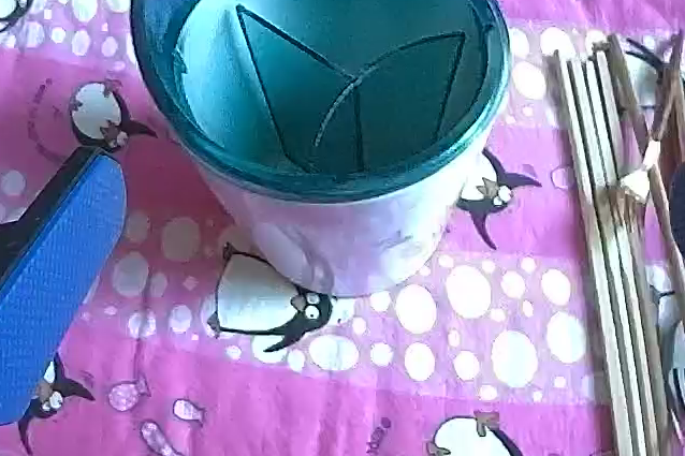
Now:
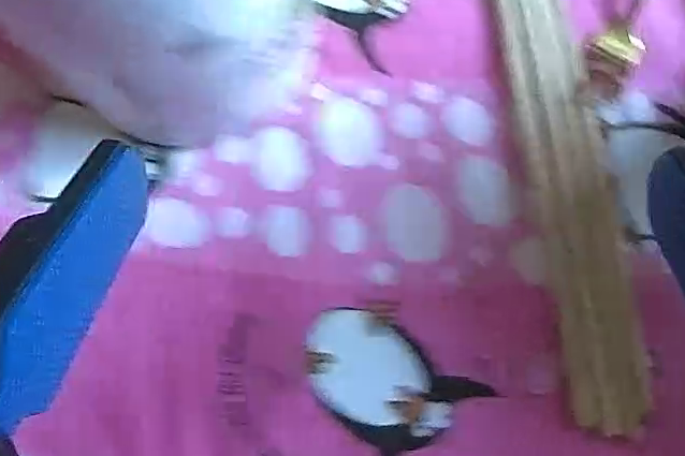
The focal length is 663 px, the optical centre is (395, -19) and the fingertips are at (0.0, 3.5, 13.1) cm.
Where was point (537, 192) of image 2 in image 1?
[603, 336]
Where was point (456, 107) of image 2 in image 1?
[546, 276]
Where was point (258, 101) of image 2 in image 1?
[407, 269]
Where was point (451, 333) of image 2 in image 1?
[535, 435]
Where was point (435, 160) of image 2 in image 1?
[529, 314]
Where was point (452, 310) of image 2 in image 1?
[537, 420]
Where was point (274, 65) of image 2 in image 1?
[426, 247]
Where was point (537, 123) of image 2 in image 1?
[605, 287]
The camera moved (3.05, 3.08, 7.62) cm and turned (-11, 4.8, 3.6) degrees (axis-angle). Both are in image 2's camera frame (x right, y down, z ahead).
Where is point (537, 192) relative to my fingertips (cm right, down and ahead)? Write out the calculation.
Match in image 1: (603, 336)
Lens distortion: too large to triangulate
Depth by eye ≈ 19.9 cm
Right of the camera ≈ 4.5 cm
Down from the camera ≈ 6.7 cm
Offset = (right, down, depth) - fingertips = (4.5, 6.7, 19.9) - (0.0, 3.5, 13.1) = (4.5, 3.2, 6.8) cm
Would closing now pinch that exact spot? no
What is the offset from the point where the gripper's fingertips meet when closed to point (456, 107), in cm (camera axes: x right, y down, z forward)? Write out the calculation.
Match in image 1: (546, 276)
Lens distortion: too large to triangulate
Depth by eye ≈ 21.7 cm
Right of the camera = (x - centre x) · depth / focal length = (456 - 395) · 21.7 / 663 = 2.0 cm
Down from the camera = (y - centre y) · depth / focal length = (107 - (-19)) · 21.7 / 663 = 4.1 cm
Offset = (right, down, depth) - fingertips = (2.0, 4.1, 21.7) - (0.0, 3.5, 13.1) = (2.0, 0.6, 8.6) cm
Would closing now pinch that exact spot? no
